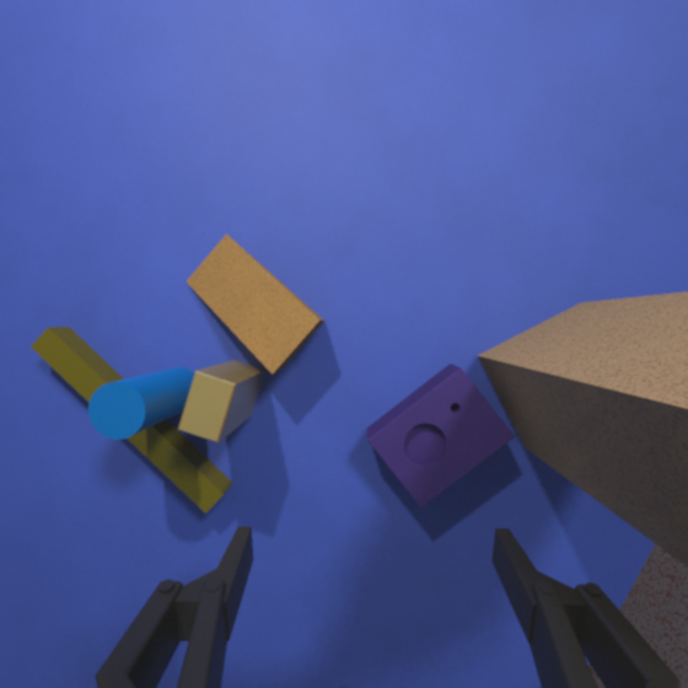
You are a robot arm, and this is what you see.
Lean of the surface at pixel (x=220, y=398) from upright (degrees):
90°
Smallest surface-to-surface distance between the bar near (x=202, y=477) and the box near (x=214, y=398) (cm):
3 centimetres
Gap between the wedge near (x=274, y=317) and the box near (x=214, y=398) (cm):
1 centimetre
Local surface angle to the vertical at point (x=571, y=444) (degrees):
0°
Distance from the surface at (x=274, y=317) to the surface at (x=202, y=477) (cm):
11 centimetres
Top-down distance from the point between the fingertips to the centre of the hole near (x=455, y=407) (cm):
6 centimetres
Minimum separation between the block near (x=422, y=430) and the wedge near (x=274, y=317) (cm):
7 centimetres
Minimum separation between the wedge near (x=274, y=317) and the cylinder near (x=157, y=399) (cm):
4 centimetres
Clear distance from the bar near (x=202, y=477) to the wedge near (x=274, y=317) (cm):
8 centimetres
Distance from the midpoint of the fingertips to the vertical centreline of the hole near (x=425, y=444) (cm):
4 centimetres
